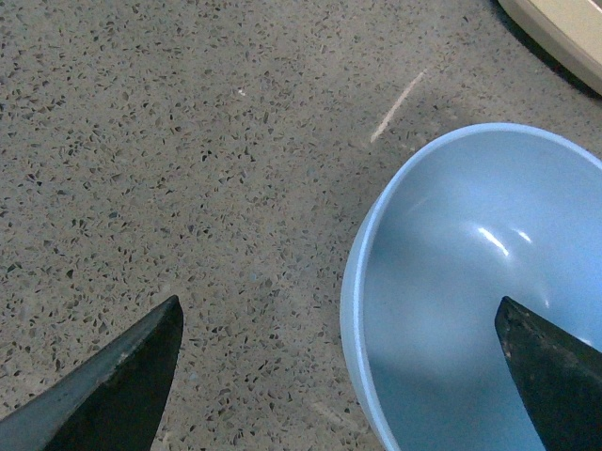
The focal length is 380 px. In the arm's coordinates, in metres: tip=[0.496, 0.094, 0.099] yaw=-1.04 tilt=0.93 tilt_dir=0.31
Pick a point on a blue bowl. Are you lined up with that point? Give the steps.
Blue bowl: pixel (490, 215)
Where the gripper would land, going straight down: (333, 309)
Offset right in the picture ≈ 0.085 m
Offset up in the picture ≈ 0.051 m
Picture right, in the arm's axes = (cos(yaw), sin(yaw)) = (cos(-1.04), sin(-1.04)) = (0.506, -0.862)
Picture up, in the arm's axes = (-sin(yaw), cos(yaw)) = (0.862, 0.506)
Move = offset right * picture right + offset up * picture up = 0.085 * (0.506, -0.862) + 0.051 * (0.862, 0.506) = (0.087, -0.047) m
Goal = tip + move = (0.496, 0.094) + (0.087, -0.047) = (0.583, 0.047) m
Length of the move = sqrt(0.087^2 + (-0.047)^2) = 0.099 m
Lined up (within 0.02 m)? 0.099 >= 0.02, so no
